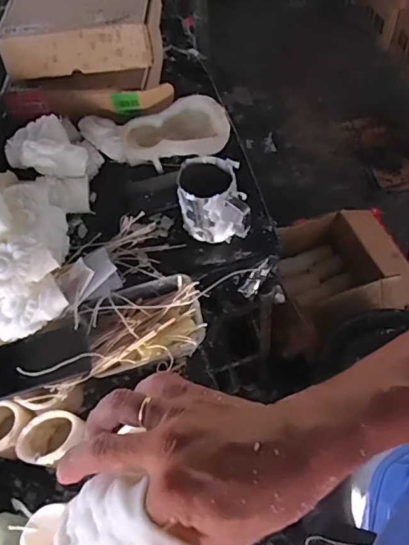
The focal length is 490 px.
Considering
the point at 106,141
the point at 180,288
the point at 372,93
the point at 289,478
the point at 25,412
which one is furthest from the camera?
the point at 372,93

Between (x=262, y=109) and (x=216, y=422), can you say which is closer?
(x=216, y=422)

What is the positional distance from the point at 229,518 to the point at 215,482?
0.020m

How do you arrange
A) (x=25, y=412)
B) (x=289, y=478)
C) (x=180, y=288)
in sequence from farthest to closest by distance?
(x=180, y=288) > (x=25, y=412) > (x=289, y=478)

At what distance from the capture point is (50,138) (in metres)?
0.778

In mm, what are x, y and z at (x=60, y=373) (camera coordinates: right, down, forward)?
(-185, 130, 637)

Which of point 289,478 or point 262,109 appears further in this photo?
point 262,109

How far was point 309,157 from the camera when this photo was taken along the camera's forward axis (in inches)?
67.40

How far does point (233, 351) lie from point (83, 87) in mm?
657

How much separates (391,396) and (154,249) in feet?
1.687

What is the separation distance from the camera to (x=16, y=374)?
636mm

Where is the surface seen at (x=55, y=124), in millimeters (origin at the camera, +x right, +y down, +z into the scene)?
(-240, -238, 802)

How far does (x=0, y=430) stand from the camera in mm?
660

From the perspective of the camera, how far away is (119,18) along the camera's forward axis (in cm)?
82.1

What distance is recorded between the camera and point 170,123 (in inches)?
32.82

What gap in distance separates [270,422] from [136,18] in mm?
739

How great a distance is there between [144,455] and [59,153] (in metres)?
0.584

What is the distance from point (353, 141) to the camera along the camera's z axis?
5.659 ft

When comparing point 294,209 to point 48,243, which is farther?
point 294,209

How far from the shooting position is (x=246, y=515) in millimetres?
263

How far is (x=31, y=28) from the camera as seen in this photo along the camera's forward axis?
0.832 m

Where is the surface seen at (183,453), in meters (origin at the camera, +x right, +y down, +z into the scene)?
(-0.012, 0.101, 0.274)

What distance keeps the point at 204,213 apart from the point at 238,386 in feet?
2.353
